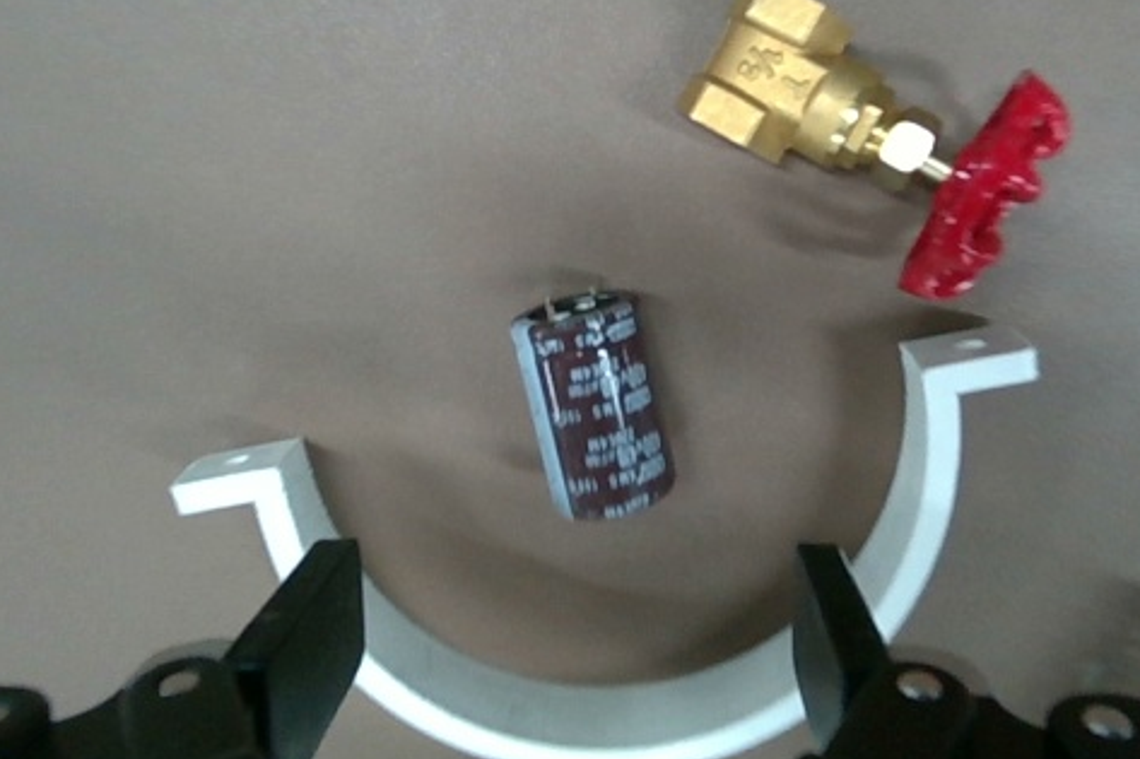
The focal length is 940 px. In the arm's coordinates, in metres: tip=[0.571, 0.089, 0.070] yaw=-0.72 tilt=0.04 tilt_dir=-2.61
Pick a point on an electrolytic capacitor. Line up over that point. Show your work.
Electrolytic capacitor: pixel (598, 406)
Going straight down, the gripper lands at: (591, 510)
Offset right in the picture ≈ 0.002 m
Offset up in the picture ≈ 0.024 m
Picture right, in the arm's axes = (cos(yaw), sin(yaw)) = (cos(-0.72), sin(-0.72)) = (0.752, -0.659)
Picture up, in the arm's axes = (-sin(yaw), cos(yaw)) = (0.659, 0.752)
Move = offset right · picture right + offset up · picture up = 0.002 · (0.752, -0.659) + 0.024 · (0.659, 0.752) = (0.017, 0.017) m
Goal = tip + move = (0.571, 0.089) + (0.017, 0.017) = (0.588, 0.106) m
Length of the move = √(0.017² + 0.017²) = 0.024 m
Lined up already (within 0.02 m)? 0.024 ≥ 0.02, so no
